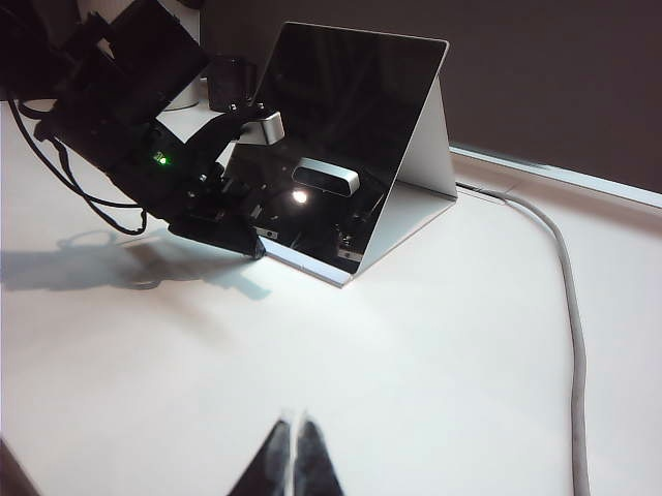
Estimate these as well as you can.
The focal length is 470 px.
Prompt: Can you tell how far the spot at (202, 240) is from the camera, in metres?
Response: 0.397 m.

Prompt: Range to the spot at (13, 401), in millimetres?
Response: 297 mm.

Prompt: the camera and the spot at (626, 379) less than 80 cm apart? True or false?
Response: True.

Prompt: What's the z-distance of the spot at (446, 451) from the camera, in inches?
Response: 10.9 in.

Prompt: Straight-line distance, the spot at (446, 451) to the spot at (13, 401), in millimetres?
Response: 269 mm.

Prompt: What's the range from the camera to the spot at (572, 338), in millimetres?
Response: 375 mm.

